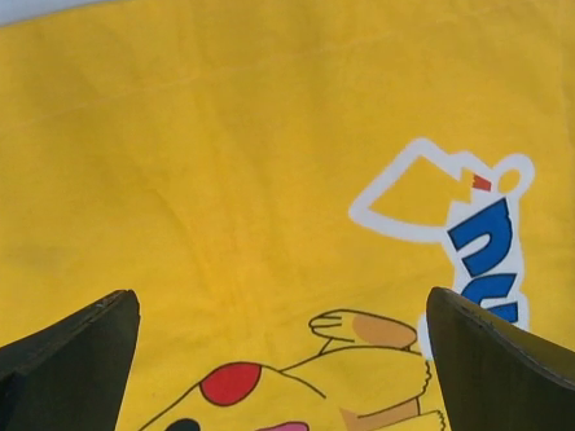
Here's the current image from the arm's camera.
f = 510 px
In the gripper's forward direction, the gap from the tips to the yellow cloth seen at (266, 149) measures 13.4 cm.
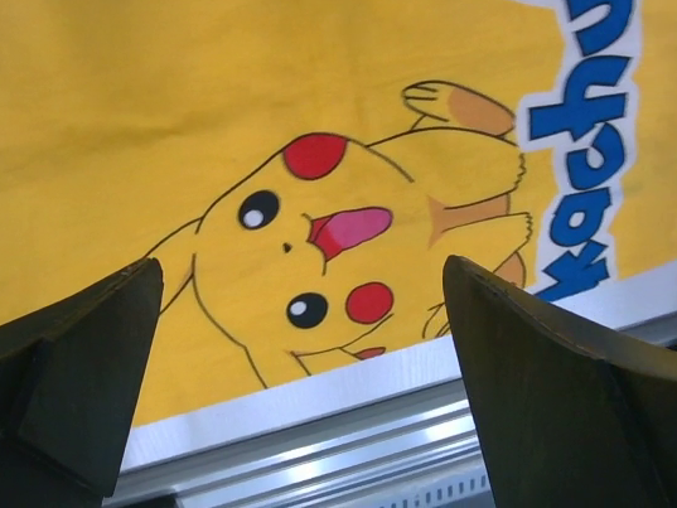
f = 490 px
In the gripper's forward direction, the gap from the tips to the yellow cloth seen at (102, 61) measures 13.0 cm.
